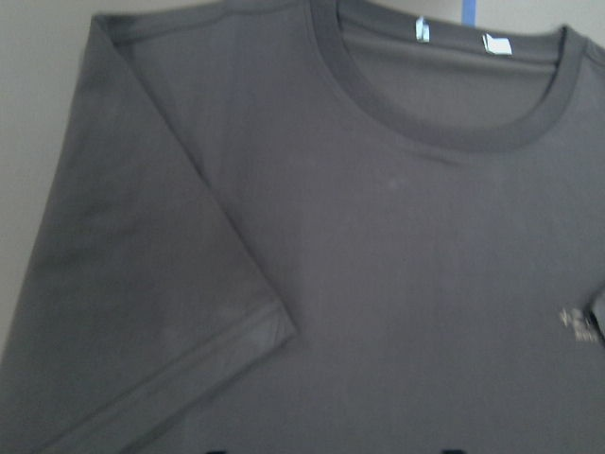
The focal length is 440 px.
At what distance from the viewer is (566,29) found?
0.311 metres

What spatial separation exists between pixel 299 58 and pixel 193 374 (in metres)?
0.199

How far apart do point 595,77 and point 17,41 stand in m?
0.379

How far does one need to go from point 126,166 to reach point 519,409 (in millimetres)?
263

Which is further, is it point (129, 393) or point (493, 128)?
point (493, 128)

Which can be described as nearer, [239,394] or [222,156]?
[239,394]

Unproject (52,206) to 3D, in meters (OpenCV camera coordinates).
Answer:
(-0.135, -0.012, 0.237)

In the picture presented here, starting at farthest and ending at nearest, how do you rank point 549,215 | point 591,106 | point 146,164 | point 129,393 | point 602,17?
point 602,17
point 591,106
point 549,215
point 146,164
point 129,393

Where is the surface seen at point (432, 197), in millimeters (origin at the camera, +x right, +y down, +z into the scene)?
(80, -20, 272)

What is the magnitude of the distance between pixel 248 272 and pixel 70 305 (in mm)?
93

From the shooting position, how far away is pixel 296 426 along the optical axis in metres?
0.231

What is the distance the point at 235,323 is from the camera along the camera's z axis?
0.781 feet

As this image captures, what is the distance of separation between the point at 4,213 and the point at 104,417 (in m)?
0.119

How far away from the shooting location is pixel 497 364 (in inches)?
10.07

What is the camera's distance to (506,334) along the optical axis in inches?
10.26

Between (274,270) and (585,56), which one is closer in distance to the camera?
(274,270)

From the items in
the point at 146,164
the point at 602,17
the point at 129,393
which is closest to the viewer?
the point at 129,393

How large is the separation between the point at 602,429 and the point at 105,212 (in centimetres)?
31.2

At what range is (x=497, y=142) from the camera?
289 mm

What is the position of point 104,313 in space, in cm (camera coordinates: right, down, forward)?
(-10.3, 4.4, 22.9)

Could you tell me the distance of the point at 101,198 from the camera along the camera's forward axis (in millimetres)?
242

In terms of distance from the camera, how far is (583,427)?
0.256 metres

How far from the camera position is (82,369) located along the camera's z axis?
221mm
